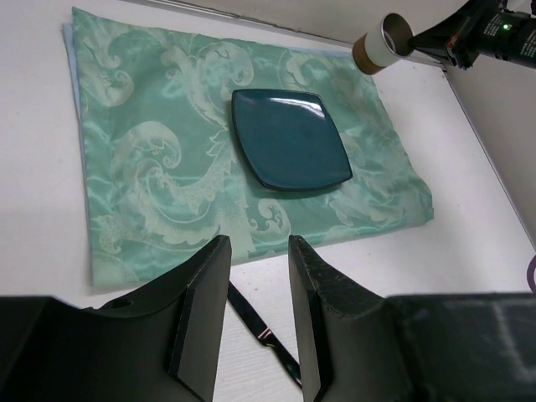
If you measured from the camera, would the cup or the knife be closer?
The knife
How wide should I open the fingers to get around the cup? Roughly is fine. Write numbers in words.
Seven centimetres
